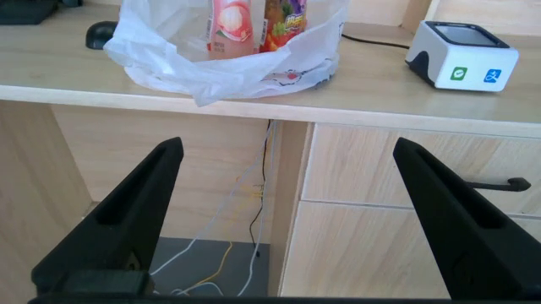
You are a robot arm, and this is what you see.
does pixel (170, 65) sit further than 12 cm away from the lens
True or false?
True.
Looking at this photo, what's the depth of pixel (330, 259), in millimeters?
497 mm.
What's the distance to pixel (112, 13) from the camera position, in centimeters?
59.8 cm.
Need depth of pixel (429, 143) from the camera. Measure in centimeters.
34.9 cm.
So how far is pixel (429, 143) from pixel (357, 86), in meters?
0.117 m.
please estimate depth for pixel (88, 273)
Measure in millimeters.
65 mm.
